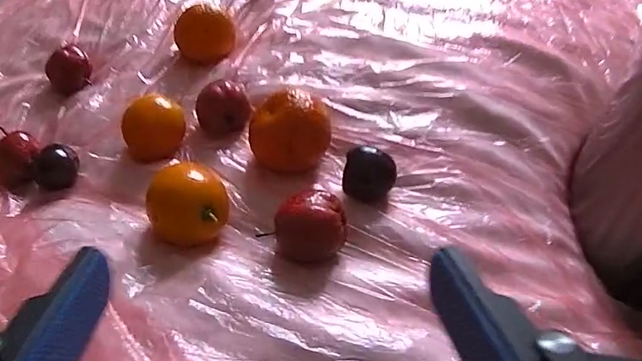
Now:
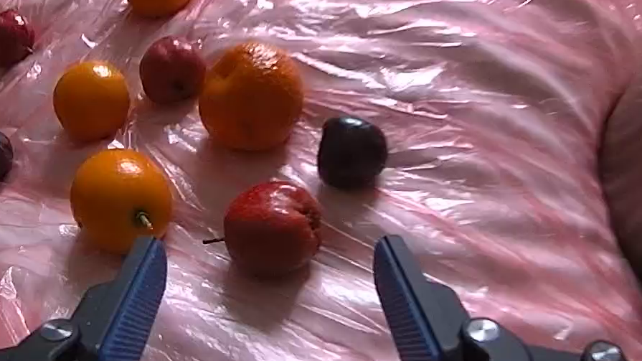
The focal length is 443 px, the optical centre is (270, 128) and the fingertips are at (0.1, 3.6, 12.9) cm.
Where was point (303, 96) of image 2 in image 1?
[331, 132]
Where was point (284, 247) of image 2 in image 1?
[321, 236]
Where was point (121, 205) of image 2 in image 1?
[192, 204]
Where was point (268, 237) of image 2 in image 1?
[309, 229]
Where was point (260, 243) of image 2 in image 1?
[303, 234]
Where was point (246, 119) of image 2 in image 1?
[290, 145]
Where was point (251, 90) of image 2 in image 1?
[295, 123]
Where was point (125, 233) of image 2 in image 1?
[194, 227]
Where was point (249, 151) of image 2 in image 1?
[286, 172]
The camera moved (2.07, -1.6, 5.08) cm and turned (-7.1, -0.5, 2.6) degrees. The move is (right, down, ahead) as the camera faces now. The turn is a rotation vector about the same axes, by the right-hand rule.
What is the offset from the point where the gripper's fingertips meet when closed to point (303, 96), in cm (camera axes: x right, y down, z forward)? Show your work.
In image 1: (331, 132)
Lens distortion: small
With the camera's turn undone = (331, 132) rotated by (7.1, 0.5, -2.6) degrees = (334, 74)
Disparity in x = 334 − 303 = 31 px
Pixels from centre = 334 − 270 = 64 px
Depth = (focal length × move right − pixels from centre × move ahead) / disparity = (443 × 2.07 − 64 × 5.08) / 31 = (917.01 − 325.12) / 31 = 591.89 / 31 = 19.1 cm
Right of the camera = (x − centre x) × depth / focal length = (303 − 270) × 19.1 / 443 = 1.4 cm
Down from the camera = (y − centre y) × depth / focal length = (96 − 128) × 19.1 / 443 = -1.4 cm
From the fingertips = (right, down, depth) − fingertips = (1.4, -1.4, 19.1) − (0.1, 3.6, 12.9) = (1.3, -5.0, 6.2) cm
Would the fingertips close on that exact spot? no
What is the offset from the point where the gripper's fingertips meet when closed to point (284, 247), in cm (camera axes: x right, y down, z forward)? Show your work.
In image 1: (321, 236)
Lens distortion: small
With the camera's turn undone = (321, 236) rotated by (7.1, 0.5, -2.6) degrees = (327, 177)
Disparity in y = 177 − 247 = -70 px
Pixels from centre = 177 − 128 = 49 px
Depth = (focal length × move down − pixels from centre × move ahead) / disparity = (443 × (-1.6) − 49 × 5.08) / (-70) = (-708.8 − 248.92) / (-70) = -957.72 / (-70) = 13.7 cm
Right of the camera = (x − centre x) × depth / focal length = (284 − 270) × 13.7 / 443 = 0.4 cm
Down from the camera = (y − centre y) × depth / focal length = (247 − 128) × 13.7 / 443 = 3.7 cm
From the fingertips = (right, down, depth) − fingertips = (0.4, 3.7, 13.7) − (0.1, 3.6, 12.9) = (0.3, 0.1, 0.8) cm
Would the fingertips close on that exact spot? maybe
